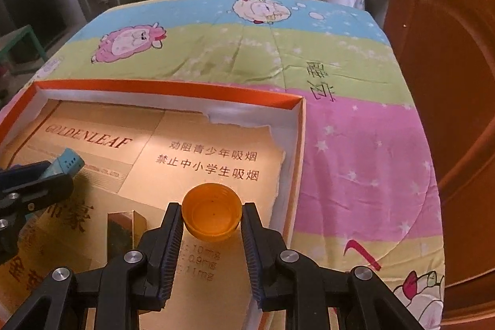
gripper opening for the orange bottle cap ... 28 mm.
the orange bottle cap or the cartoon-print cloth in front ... The orange bottle cap.
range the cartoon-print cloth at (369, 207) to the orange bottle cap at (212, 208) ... 109 mm.
